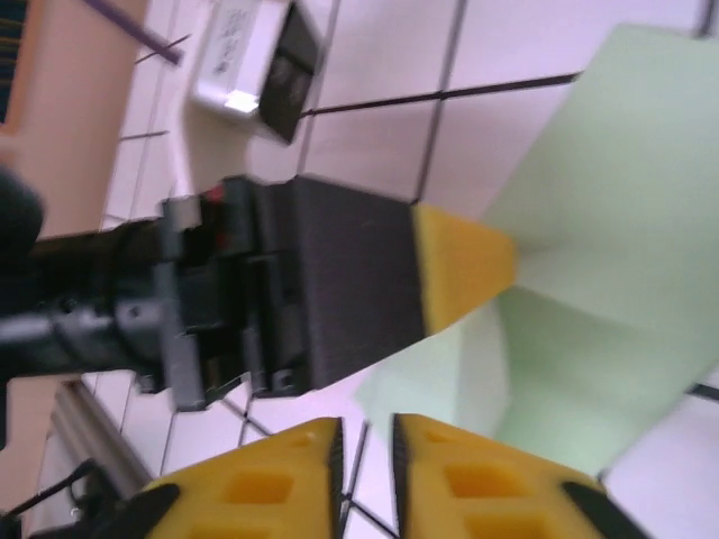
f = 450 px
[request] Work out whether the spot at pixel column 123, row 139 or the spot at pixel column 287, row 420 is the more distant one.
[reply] spot at pixel column 123, row 139
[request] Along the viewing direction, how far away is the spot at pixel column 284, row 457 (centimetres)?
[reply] 7.1
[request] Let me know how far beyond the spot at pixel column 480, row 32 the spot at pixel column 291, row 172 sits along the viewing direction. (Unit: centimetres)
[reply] 8.9
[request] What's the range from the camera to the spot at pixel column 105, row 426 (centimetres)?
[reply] 46.5
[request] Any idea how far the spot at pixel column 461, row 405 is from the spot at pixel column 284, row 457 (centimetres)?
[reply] 12.4
